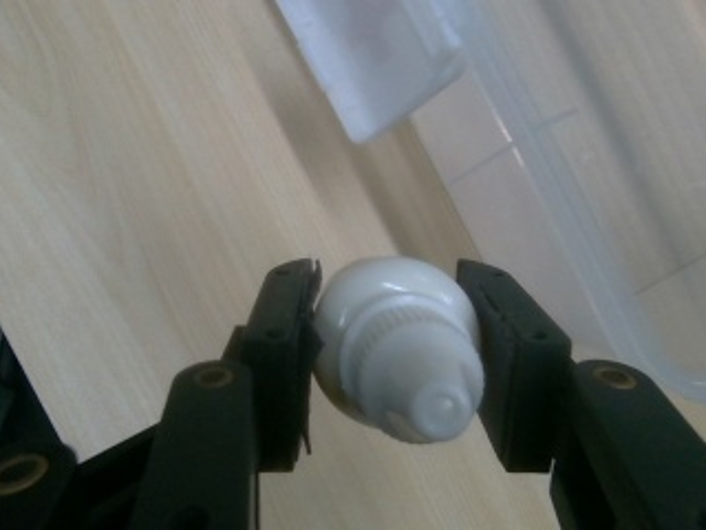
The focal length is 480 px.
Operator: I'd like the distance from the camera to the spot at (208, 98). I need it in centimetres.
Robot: approximately 22.3 centimetres
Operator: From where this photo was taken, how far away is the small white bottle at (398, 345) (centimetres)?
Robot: approximately 7.4 centimetres
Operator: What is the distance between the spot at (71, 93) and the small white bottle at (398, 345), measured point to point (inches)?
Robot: approximately 8.6 inches
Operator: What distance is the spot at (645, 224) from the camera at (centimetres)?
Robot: approximately 24.4 centimetres
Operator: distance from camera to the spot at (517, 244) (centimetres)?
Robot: approximately 23.8 centimetres
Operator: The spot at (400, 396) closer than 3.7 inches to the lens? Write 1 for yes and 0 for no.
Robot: 1
